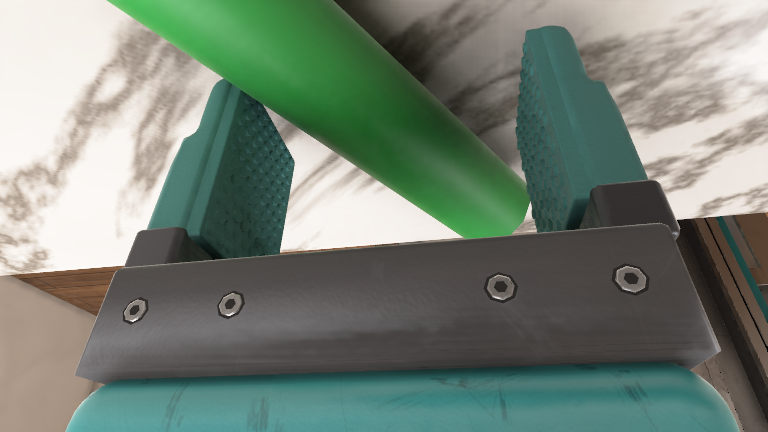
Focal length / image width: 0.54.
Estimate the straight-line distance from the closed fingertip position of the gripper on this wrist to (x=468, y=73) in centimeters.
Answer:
2.8

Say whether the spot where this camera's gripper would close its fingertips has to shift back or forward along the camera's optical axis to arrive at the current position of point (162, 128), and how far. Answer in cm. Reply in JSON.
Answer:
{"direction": "forward", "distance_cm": 2.9}

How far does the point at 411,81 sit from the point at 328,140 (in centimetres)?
2.8

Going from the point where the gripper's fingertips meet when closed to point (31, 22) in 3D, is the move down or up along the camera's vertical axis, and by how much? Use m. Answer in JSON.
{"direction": "up", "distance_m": 0.022}

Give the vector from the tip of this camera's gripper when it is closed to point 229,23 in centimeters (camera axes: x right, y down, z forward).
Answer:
(-3.4, -0.7, -4.0)

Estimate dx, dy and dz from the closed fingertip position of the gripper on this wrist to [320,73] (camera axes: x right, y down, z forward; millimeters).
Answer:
(-17, -1, -27)

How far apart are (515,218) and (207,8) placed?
0.115m

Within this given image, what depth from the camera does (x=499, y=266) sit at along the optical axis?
0.065m

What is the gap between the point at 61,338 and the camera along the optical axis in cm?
230.3

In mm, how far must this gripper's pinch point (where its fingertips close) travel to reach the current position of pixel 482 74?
32

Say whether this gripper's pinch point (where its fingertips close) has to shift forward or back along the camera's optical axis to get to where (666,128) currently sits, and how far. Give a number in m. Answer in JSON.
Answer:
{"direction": "forward", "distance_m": 0.024}

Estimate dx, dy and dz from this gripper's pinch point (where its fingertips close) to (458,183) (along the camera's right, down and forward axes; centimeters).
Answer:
(2.1, 2.3, 0.7)

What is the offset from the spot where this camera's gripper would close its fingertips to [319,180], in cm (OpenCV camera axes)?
(-2.9, 1.8, 5.3)

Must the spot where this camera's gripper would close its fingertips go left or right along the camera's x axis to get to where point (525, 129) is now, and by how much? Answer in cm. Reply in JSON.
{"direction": "right", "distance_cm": 3.7}

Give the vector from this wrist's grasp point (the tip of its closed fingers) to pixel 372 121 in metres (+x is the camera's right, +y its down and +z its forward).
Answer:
(-0.005, 0.008, -0.016)

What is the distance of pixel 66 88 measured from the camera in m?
0.141

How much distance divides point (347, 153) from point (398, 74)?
0.085 ft

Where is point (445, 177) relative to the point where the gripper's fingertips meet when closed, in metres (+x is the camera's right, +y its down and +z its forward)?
(0.017, 0.021, 0.003)

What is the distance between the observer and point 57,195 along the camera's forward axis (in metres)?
0.192

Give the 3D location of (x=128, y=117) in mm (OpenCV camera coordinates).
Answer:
(-91, -35, 151)
